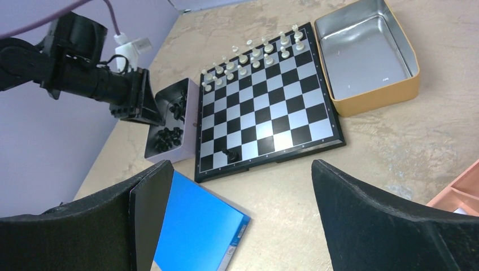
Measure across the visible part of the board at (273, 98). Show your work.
Real size ≈ 27.1 cm
Endpoints: (198, 120), (325, 84)
Size in pixels = √((325 − 198)² + (120 − 84)²) = 132 px
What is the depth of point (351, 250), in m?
0.096
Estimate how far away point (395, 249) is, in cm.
6.8
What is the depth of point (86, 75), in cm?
39.0
